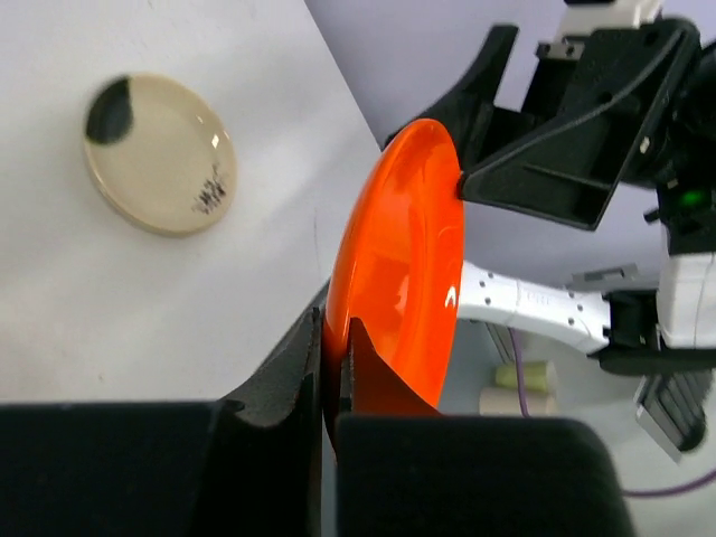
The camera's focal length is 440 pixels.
Quick one: depth of the spot at (225,82) (millimeters)? Reply in plain English. The camera is separated from the spot at (225,82) by 512 millimeters.
Camera distance of the spot at (357,97) (millimeters)? Reply in plain English. The spot at (357,97) sits 751 millimeters from the camera.
how far apart the spot at (225,82) and the spot at (151,128)
(in millimeters) Reply in plain English. The Euclidean distance from the spot at (225,82) to the spot at (151,128) measures 129 millimeters.
